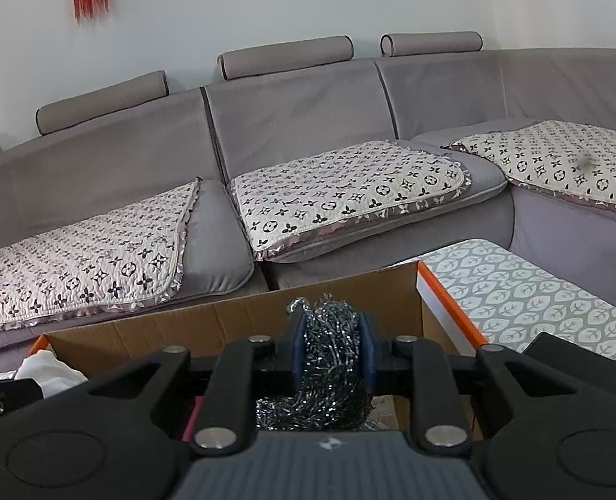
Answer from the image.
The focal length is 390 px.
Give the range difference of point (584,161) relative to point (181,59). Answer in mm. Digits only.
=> -460
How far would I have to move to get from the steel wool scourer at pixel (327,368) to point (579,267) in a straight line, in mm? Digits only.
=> 743
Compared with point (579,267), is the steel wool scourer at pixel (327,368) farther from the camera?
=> no
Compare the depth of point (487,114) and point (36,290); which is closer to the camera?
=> point (36,290)
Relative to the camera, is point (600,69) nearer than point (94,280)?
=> no
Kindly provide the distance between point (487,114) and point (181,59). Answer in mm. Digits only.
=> 1105
